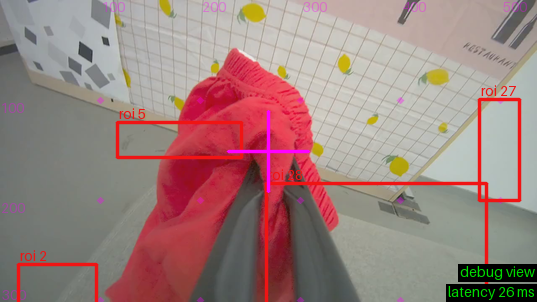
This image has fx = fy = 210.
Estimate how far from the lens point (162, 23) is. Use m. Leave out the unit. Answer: 0.62
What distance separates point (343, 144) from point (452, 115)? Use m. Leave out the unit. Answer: 0.34
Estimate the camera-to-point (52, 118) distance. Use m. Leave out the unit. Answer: 0.77
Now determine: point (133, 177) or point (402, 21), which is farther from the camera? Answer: point (133, 177)
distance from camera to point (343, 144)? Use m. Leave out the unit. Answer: 0.75
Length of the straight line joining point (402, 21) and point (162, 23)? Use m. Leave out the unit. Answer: 0.67
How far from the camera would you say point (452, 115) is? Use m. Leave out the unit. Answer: 0.62
